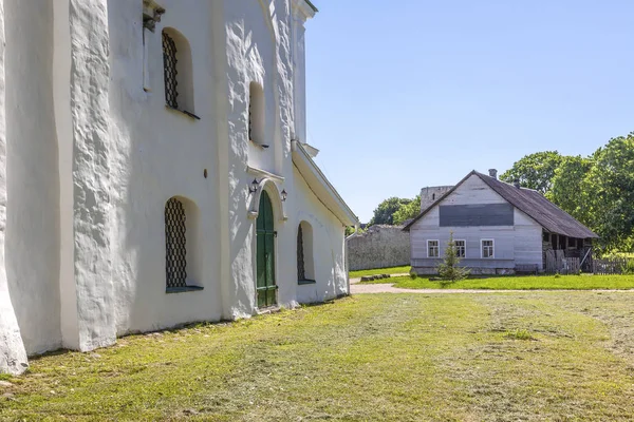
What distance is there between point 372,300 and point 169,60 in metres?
8.96

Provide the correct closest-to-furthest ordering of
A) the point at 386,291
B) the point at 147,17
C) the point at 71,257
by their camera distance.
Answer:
the point at 71,257 → the point at 147,17 → the point at 386,291

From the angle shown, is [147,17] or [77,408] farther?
[147,17]

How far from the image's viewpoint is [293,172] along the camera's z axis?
15.3 m

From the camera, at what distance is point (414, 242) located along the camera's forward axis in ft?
115

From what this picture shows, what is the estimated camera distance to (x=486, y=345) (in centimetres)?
798

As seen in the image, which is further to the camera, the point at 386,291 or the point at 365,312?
the point at 386,291

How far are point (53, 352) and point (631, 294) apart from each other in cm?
1618

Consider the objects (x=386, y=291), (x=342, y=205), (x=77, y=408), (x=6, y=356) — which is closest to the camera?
(x=77, y=408)

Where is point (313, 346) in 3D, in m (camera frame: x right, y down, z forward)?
(-0.05, 1.77, 7.95)

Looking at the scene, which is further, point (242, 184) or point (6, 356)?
point (242, 184)

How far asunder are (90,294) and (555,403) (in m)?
5.51

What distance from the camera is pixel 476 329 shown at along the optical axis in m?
9.70

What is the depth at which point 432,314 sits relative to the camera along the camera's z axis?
12.2 m

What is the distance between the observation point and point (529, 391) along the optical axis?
5395 millimetres

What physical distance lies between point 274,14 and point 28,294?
9.50 metres

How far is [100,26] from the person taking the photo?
8258 mm

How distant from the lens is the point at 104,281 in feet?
26.2

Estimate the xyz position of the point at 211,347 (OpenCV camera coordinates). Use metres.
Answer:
(-1.37, 1.78, 7.94)

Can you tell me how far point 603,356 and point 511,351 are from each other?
106 centimetres

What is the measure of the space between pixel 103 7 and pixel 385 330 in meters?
6.29

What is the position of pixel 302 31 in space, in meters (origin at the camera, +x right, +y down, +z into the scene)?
(-0.41, -5.13, 17.38)

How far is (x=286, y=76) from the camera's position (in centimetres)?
1505
